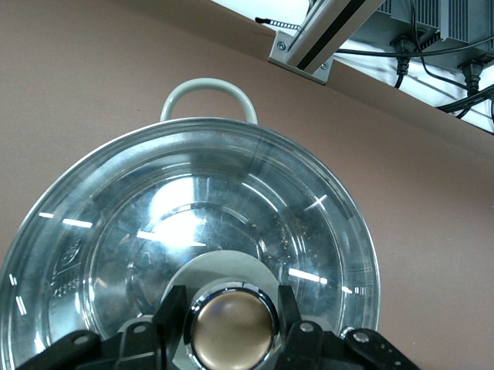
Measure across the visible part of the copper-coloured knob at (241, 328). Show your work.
Physical span ~ 3.9 cm
Edge pixels: (189, 328), (274, 328)
Span in pixels = 274 - 189 = 85 px
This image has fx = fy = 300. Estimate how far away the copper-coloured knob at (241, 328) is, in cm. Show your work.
Depth = focal length * physical span / span in pixels = 300 * 3.9 / 85 = 13.8 cm
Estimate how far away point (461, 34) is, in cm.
38.7
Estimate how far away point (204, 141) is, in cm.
19.3
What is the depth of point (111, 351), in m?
0.11
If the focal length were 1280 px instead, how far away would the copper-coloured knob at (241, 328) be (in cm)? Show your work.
Depth = focal length * physical span / span in pixels = 1280 * 3.9 / 85 = 58.7 cm
